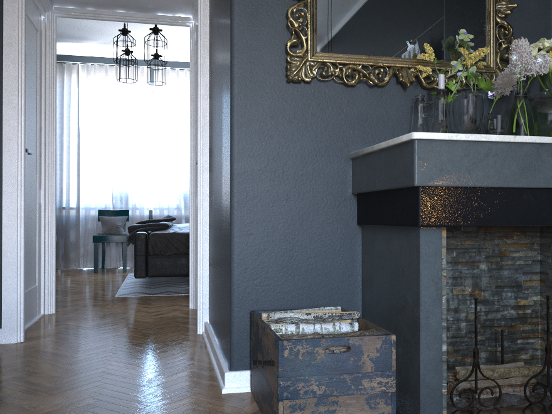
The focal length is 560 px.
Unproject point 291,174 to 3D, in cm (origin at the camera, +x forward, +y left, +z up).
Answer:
(231, -7, 13)

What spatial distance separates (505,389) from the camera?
2.09 m

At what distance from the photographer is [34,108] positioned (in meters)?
3.81

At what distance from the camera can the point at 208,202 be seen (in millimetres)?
3331

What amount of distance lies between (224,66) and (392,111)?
0.78 meters

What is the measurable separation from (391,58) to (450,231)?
0.79 m

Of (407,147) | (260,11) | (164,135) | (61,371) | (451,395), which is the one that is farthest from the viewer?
(164,135)

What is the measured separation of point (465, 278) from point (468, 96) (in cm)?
78

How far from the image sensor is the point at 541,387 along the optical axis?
2.25 meters

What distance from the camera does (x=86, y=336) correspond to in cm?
327

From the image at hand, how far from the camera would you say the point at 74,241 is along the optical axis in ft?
24.8

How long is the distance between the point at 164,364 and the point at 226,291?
1.78 feet

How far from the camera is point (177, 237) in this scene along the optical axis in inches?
202

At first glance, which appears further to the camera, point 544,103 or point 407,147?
point 544,103

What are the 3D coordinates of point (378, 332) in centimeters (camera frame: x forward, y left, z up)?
(181, -34, -41)

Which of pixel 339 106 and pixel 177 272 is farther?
pixel 177 272

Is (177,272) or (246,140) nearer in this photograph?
(246,140)

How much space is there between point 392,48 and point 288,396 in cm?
151

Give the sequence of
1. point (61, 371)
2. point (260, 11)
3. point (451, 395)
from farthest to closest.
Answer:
point (61, 371)
point (260, 11)
point (451, 395)

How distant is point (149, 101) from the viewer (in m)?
7.79

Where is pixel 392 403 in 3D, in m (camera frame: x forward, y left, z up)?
(1.75, -0.37, -0.62)

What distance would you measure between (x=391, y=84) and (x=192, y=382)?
153cm

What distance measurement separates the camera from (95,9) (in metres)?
4.14
